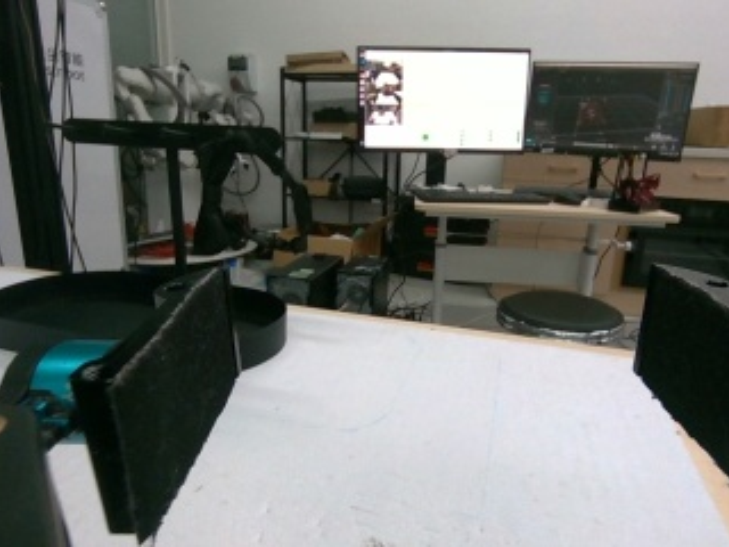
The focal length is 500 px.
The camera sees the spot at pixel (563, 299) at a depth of 1.362 m.
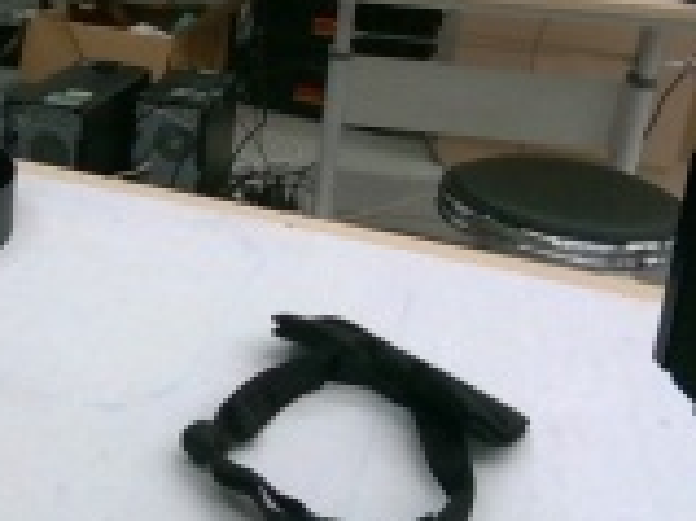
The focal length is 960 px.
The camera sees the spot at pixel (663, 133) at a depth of 2.599 m.
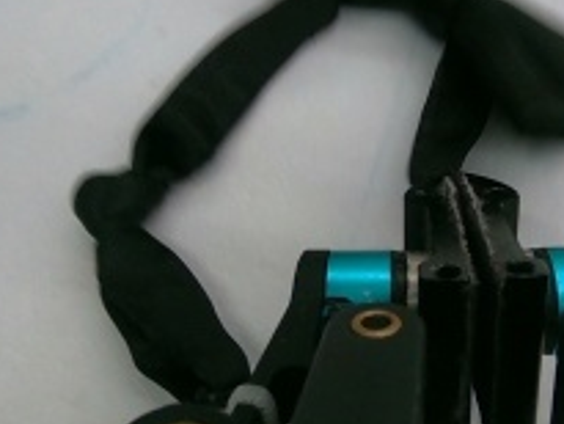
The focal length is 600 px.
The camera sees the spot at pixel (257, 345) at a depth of 0.120 m.
